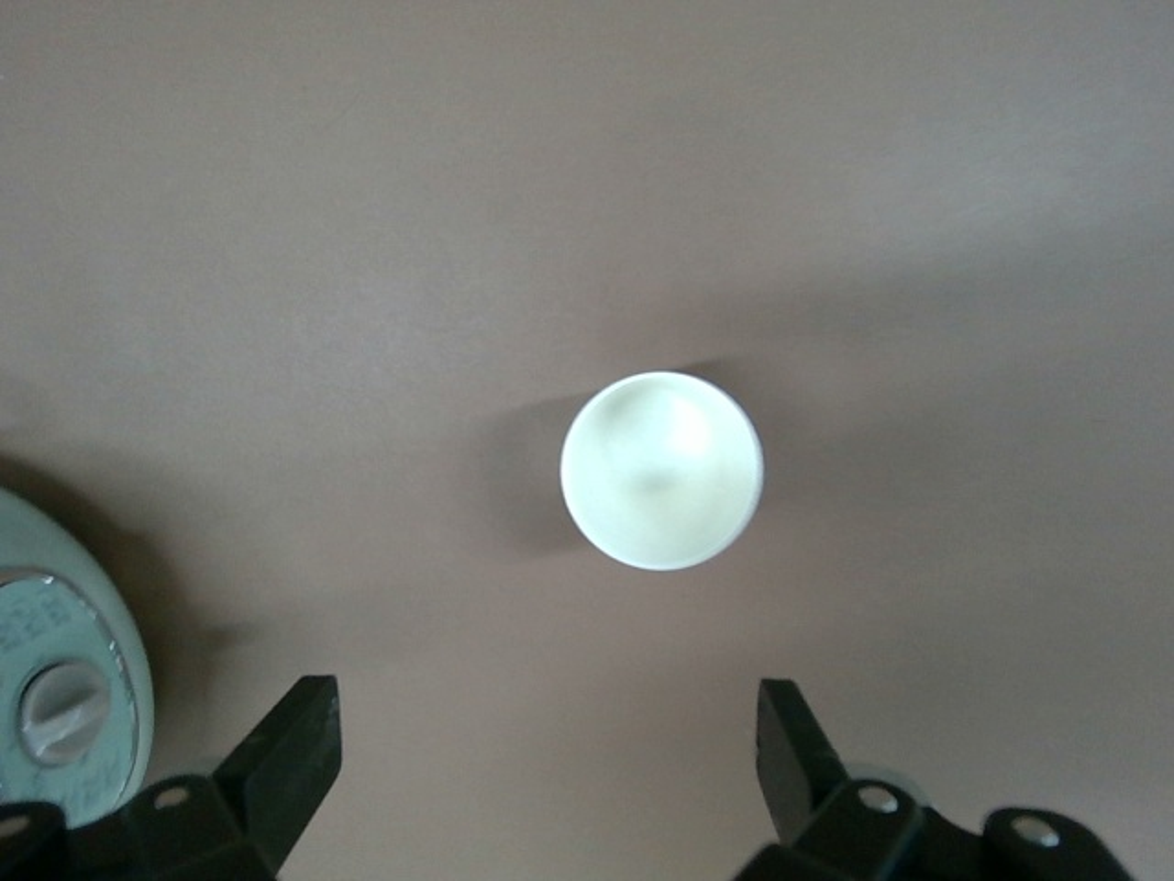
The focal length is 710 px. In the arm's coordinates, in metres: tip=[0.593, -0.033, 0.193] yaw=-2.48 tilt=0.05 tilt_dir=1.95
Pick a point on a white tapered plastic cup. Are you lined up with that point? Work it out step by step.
White tapered plastic cup: pixel (663, 450)
Where the gripper would land: (578, 517)
Error right in the image ≈ 0.043 m
Error up in the image ≈ 0.034 m
Image right, in the arm's axes = (cos(yaw), sin(yaw)) = (cos(-2.48), sin(-2.48)) = (-0.789, -0.614)
Image up, in the arm's axes = (-sin(yaw), cos(yaw)) = (0.614, -0.789)
Move = error right × image right + error up × image up = 0.043 × (-0.789, -0.614) + 0.034 × (0.614, -0.789) = (-0.013, -0.053) m
Goal = tip + move = (0.593, -0.033) + (-0.013, -0.053) = (0.580, -0.086) m
Length of the move = √((-0.013)² + (-0.053)²) = 0.055 m
Lined up (within 0.02 m)? 0.055 ≥ 0.02, so no
